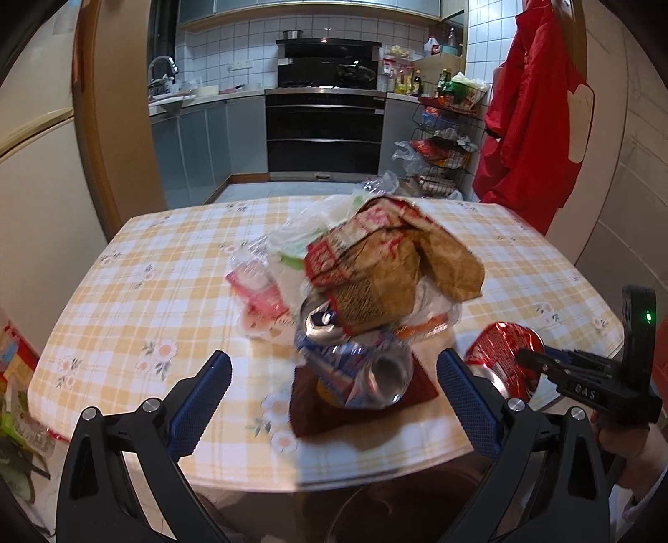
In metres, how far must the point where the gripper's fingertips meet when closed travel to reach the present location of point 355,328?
0.100

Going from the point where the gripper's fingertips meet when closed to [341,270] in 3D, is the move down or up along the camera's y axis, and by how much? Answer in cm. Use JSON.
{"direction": "up", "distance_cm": 4.1}

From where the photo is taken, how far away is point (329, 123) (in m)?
1.700

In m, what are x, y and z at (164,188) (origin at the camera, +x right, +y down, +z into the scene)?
(-0.830, -0.442, 1.016)

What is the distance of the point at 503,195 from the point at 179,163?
1510 mm

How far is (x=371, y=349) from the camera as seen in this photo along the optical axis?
226mm

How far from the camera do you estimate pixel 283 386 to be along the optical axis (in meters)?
0.258

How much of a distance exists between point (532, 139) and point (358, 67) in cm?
154.8

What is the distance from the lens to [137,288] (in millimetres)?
353

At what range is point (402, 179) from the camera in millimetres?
1533

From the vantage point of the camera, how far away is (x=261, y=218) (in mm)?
533

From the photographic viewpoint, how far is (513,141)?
0.543 metres

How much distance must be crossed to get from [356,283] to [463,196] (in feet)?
4.918

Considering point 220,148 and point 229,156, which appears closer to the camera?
point 220,148

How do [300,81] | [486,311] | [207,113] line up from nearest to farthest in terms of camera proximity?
[486,311], [207,113], [300,81]

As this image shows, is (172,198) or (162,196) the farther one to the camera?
(172,198)

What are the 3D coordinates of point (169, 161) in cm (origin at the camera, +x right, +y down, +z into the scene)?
(-82.6, -58.6, 101.3)

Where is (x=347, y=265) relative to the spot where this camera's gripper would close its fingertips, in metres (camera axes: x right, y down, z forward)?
(0.012, -0.045, 0.074)

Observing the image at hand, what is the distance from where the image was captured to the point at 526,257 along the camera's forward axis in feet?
1.569

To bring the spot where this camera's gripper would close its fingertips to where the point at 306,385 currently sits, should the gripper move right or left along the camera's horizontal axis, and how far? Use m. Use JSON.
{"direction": "left", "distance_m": 0.025}

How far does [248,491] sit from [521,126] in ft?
3.177

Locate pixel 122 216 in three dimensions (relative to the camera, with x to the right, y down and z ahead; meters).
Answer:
(-0.738, -0.215, 0.663)

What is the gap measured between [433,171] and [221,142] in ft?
4.966

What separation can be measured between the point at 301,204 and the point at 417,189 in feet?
3.809

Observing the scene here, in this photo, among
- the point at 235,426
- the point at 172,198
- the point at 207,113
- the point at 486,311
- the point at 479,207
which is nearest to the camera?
the point at 235,426

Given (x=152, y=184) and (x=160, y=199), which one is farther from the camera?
(x=160, y=199)

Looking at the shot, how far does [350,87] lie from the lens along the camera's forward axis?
163.7 centimetres
